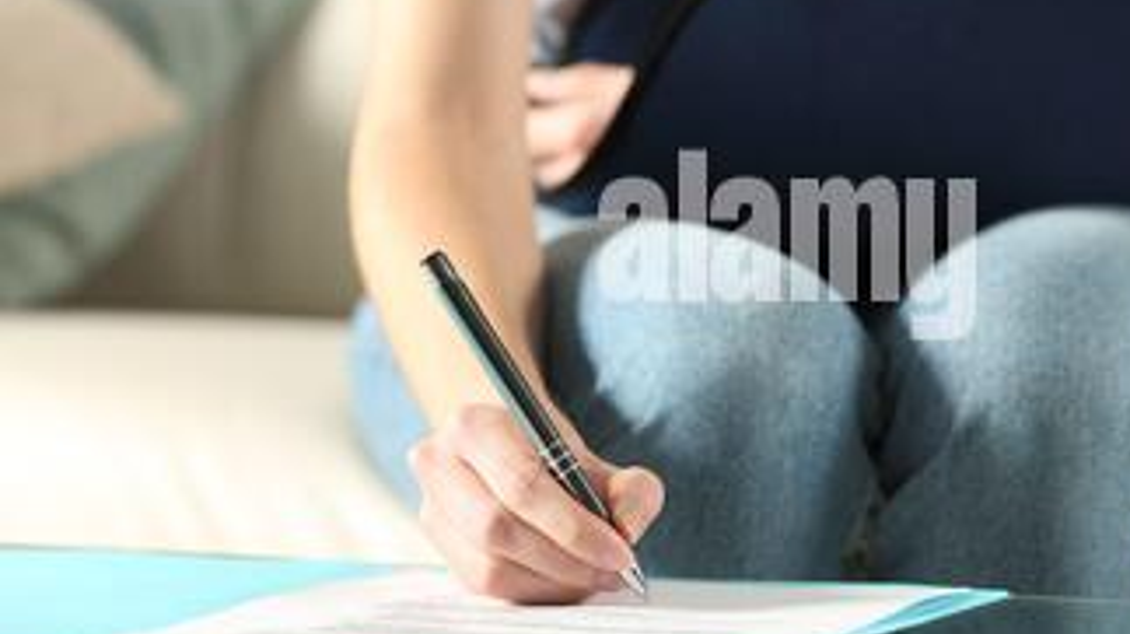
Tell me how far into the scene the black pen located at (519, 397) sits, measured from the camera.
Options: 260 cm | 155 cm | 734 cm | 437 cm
155 cm
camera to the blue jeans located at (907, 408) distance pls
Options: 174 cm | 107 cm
174 cm
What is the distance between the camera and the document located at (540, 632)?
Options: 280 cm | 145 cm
145 cm
